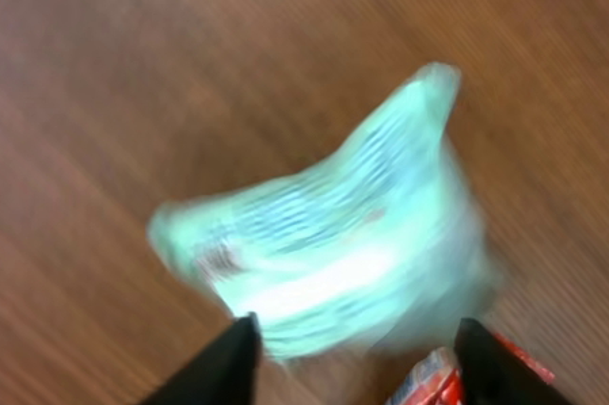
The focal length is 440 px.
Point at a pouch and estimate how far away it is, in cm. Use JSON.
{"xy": [328, 240], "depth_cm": 17.6}
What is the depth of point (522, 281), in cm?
19.2
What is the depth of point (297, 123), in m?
0.178
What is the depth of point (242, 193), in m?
0.182
